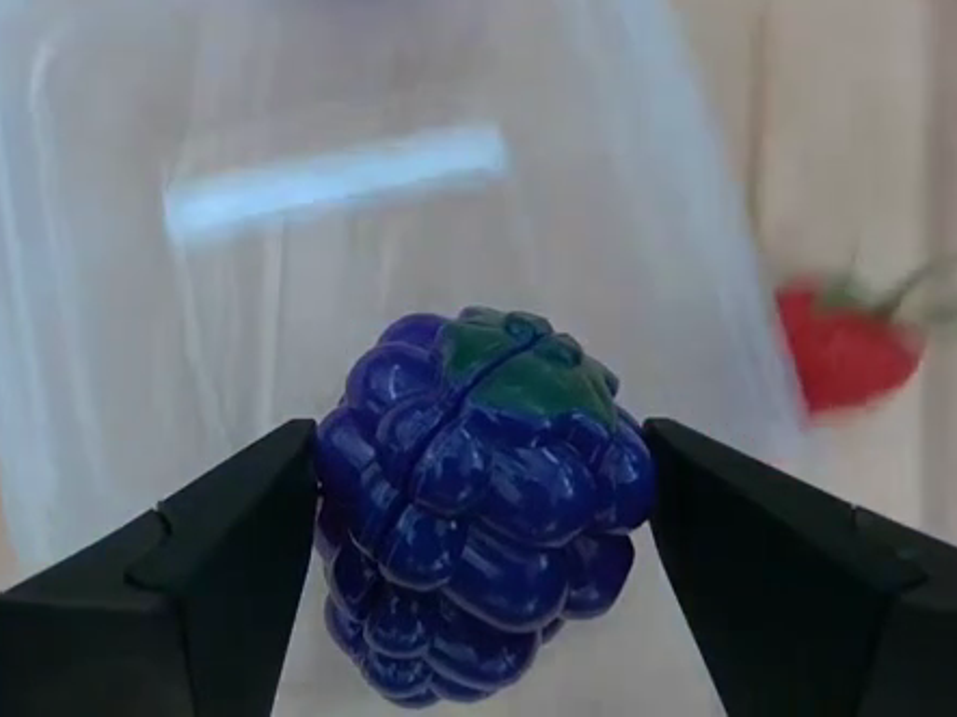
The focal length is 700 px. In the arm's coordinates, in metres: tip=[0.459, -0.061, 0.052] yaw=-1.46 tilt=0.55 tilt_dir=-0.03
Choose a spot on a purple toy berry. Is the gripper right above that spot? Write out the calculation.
Purple toy berry: pixel (469, 512)
Going straight down, the gripper lands at: (487, 455)
Offset right in the picture: about -0.007 m
Offset up in the picture: about -0.007 m
Picture right, in the arm's axes = (cos(yaw), sin(yaw)) = (cos(-1.46), sin(-1.46)) = (0.111, -0.994)
Picture up, in the arm's axes = (-sin(yaw), cos(yaw)) = (0.994, 0.111)
Move = offset right * picture right + offset up * picture up = -0.007 * (0.111, -0.994) + (-0.007) * (0.994, 0.111) = (-0.008, 0.006) m
Goal = tip + move = (0.459, -0.061) + (-0.008, 0.006) = (0.451, -0.055) m
Length of the move = sqrt((-0.008)^2 + 0.006^2) = 0.010 m
Lined up (within 0.02 m)? 0.010 < 0.02, so yes
